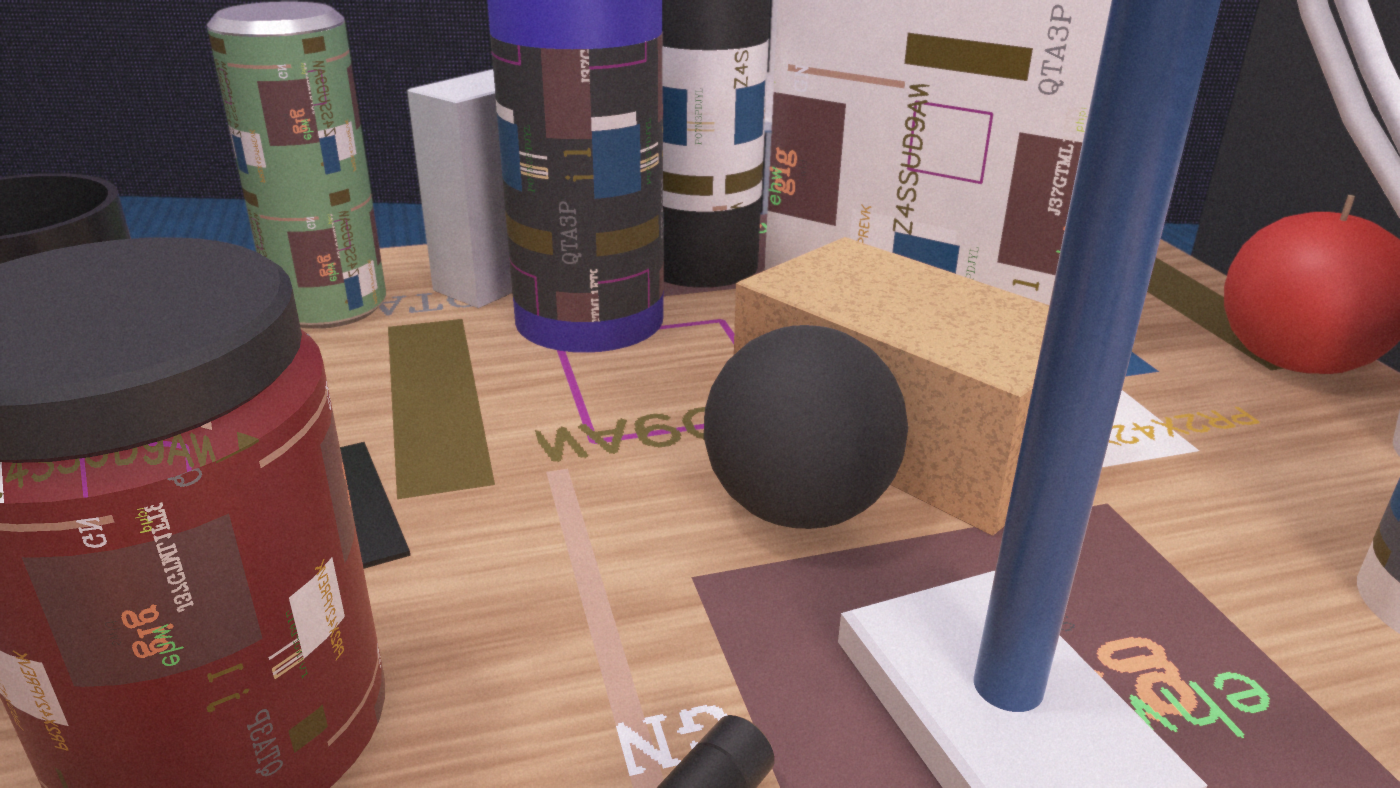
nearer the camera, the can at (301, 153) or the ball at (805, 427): ball
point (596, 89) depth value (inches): 16
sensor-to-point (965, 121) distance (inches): 17
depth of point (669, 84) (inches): 18
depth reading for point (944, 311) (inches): 14
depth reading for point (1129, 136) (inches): 7
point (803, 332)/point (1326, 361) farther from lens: point (1326, 361)
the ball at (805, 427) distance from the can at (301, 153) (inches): 10
